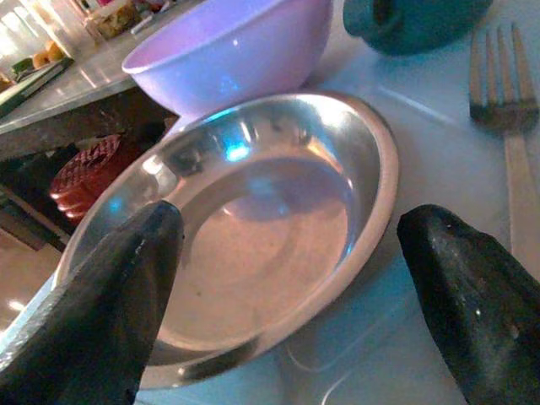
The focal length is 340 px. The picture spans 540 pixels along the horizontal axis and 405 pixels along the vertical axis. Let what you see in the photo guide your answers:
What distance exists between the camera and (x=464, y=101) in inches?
5.96

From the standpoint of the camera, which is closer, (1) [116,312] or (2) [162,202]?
(1) [116,312]

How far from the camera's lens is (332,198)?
0.482 feet

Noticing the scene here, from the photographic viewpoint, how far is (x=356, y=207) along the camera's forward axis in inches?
5.30

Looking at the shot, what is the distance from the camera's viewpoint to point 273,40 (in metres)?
0.170

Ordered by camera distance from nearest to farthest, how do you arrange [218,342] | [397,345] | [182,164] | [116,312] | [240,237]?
[116,312] → [397,345] → [218,342] → [240,237] → [182,164]

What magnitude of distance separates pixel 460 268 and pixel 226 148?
0.143m

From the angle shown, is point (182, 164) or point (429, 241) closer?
point (429, 241)

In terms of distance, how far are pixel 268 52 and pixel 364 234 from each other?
0.120m

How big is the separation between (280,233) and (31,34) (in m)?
1.257

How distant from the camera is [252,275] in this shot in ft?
0.457

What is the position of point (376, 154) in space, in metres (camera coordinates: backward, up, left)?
(-0.119, 0.015, -0.038)

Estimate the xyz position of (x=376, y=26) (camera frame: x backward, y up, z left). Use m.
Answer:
(-0.165, 0.084, -0.053)

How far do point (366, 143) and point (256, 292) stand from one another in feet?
0.234

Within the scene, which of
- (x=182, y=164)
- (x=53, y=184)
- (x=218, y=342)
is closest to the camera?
(x=218, y=342)

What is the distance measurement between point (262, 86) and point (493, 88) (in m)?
0.110

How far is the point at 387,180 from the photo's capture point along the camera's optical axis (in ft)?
0.345

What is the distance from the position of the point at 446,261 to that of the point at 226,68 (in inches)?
5.72

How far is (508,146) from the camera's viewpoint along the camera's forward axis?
123 millimetres

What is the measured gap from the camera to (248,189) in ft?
0.582

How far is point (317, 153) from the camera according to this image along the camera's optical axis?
16.3 centimetres

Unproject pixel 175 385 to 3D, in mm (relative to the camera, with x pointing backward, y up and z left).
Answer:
(-84, -46, 23)
